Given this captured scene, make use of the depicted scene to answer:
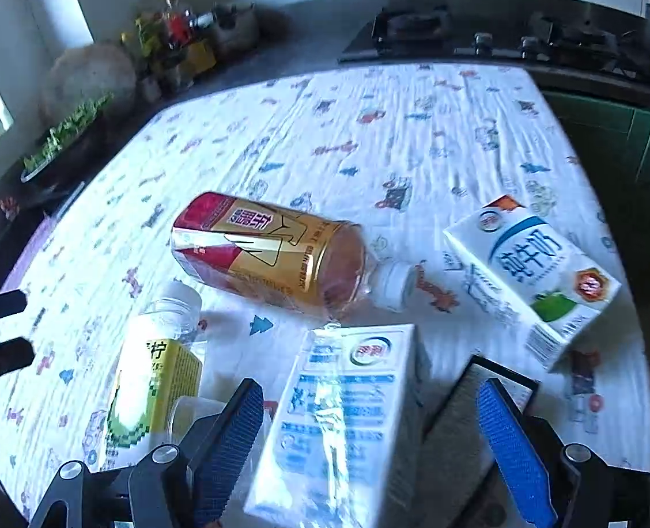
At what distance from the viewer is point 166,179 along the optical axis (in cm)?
46.5

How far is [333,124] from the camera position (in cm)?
43.8

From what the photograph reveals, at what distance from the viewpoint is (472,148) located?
0.341m

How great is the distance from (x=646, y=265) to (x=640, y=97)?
0.576 meters

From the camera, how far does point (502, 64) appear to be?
1.829ft

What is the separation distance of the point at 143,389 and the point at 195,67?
979mm

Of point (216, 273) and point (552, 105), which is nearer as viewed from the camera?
point (216, 273)

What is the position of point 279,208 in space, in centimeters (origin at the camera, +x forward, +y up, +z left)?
(23.6, 3.8, 3.1)

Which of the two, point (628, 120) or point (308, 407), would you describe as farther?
point (628, 120)

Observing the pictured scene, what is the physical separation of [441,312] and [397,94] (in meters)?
0.369

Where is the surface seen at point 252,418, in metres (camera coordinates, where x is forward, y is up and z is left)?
(0.103, -0.048, 0.024)

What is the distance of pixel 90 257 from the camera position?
0.398 meters

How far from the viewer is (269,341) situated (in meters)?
0.244

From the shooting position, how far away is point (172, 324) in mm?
234

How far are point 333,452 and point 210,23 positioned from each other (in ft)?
3.740

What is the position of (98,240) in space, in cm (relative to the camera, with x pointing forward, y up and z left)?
(41.9, 3.8, 31.5)

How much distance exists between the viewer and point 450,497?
5.29 inches

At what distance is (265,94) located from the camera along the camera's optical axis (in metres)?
0.590

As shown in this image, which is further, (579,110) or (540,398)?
(579,110)

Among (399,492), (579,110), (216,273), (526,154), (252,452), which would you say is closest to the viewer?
(399,492)

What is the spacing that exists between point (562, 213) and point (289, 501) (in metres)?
0.295

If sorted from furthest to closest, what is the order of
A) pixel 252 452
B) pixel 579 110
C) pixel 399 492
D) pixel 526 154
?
1. pixel 579 110
2. pixel 526 154
3. pixel 252 452
4. pixel 399 492

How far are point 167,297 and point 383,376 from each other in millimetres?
171
